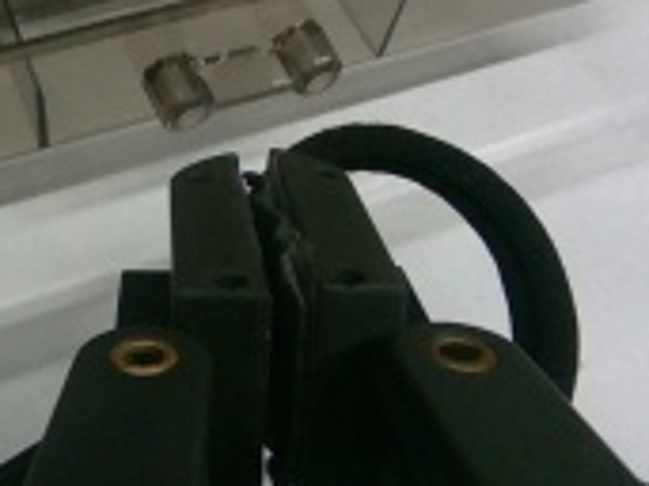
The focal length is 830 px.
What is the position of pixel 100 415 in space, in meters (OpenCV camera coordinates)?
(-0.018, 0.014, 0.064)

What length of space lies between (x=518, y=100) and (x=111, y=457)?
0.182 meters

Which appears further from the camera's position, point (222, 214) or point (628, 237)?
point (628, 237)

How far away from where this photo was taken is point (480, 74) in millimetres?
224

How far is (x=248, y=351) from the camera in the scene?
7.9cm

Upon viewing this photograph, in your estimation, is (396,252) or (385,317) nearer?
(385,317)

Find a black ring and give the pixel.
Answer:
(487, 241)

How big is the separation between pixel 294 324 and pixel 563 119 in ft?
0.514

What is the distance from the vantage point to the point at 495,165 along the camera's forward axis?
0.209 m

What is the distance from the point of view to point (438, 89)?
21.8cm

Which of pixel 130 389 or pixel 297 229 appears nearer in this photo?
pixel 130 389

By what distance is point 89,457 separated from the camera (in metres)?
0.059

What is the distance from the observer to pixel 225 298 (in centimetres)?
7.8

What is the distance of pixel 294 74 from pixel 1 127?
0.173 feet

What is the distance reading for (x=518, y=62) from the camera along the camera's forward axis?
9.01 inches

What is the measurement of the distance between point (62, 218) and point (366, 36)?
0.076 metres

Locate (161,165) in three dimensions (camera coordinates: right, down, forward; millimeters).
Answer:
(-38, -18, 189)

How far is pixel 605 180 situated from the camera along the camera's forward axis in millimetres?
214
